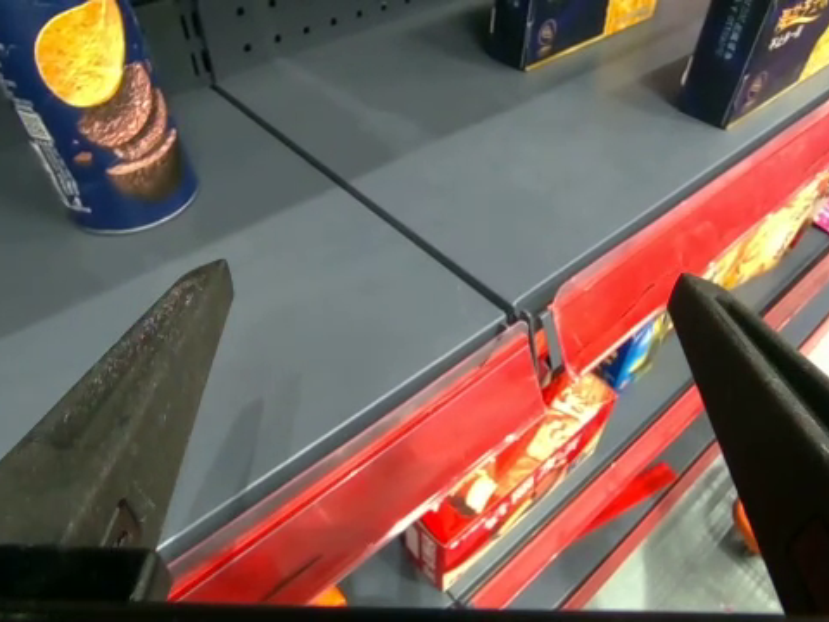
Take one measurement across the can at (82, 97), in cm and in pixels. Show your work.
True size ≈ 5.8 cm
Endpoints: (27, 128), (149, 60)
Size in pixels = √((149 - 27)² + (128 - 60)²) = 140 px
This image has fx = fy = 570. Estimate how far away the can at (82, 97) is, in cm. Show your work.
Distance = focal length × true size / size in pixels = 570 × 5.8 / 140 = 23.6 cm
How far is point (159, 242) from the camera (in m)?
0.270
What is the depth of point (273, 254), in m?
0.265
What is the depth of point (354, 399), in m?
0.210
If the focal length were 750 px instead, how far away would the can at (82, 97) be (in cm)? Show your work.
Distance = focal length × true size / size in pixels = 750 × 5.8 / 140 = 31.1 cm
